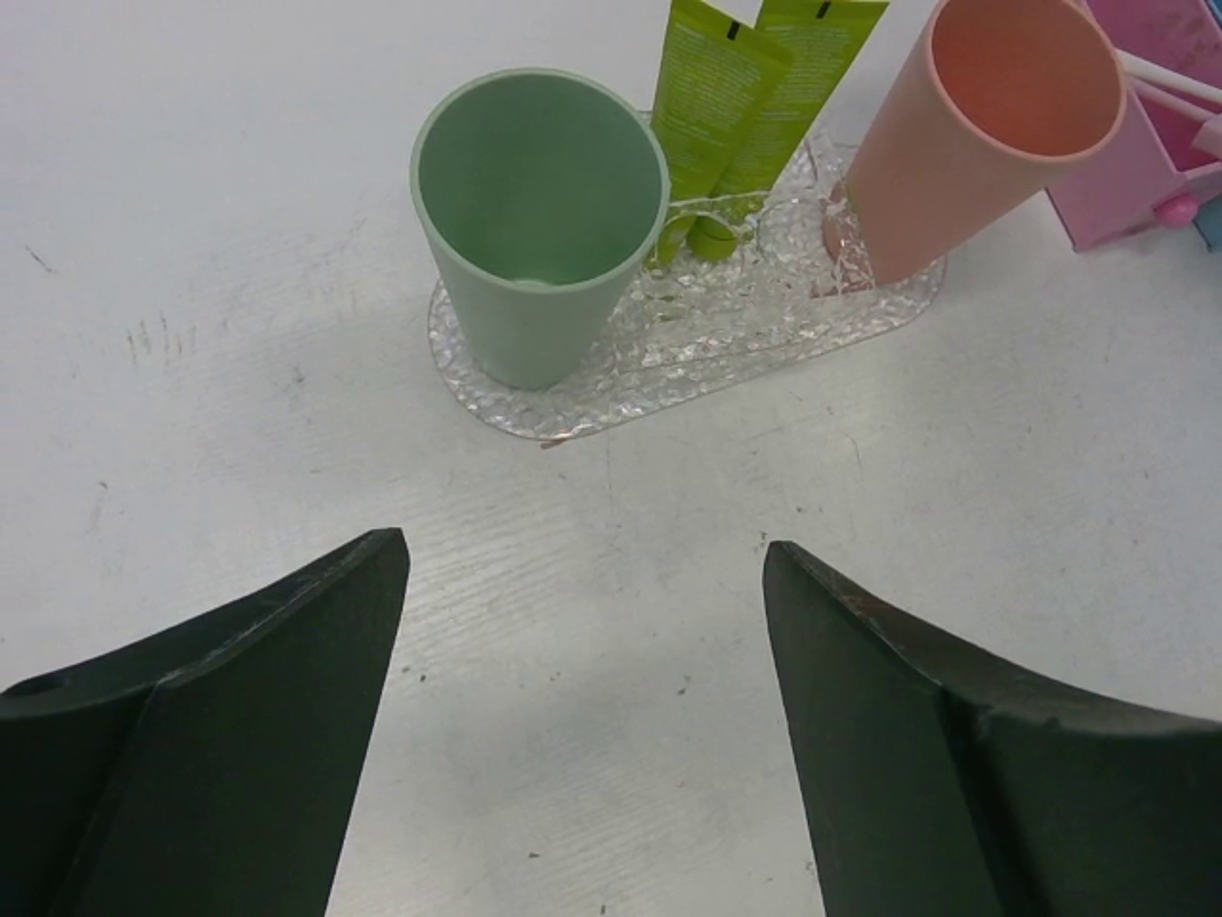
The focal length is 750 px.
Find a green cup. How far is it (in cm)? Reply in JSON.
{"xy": [541, 182], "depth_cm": 31.0}
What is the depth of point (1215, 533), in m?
0.410
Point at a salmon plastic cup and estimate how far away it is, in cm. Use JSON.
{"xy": [1007, 94], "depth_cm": 34.3}
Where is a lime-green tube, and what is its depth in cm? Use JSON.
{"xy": [825, 37], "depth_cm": 26.7}
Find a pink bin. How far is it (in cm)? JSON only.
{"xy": [1148, 172], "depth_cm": 38.5}
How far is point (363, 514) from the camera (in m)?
0.346
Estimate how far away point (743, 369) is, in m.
0.390
